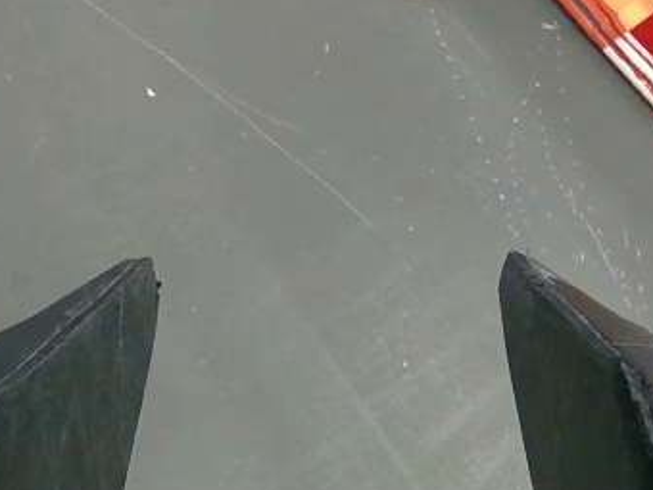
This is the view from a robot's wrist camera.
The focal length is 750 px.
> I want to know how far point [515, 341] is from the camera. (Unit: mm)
Point [515, 341] sits about 139 mm away.
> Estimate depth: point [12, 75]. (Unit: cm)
Estimated at 41.4 cm.
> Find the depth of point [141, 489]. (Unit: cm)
Around 37.1 cm.
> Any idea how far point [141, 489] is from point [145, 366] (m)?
Just about 0.251 m.
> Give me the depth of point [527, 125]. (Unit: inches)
It's 18.8 in away.
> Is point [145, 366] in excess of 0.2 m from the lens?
No
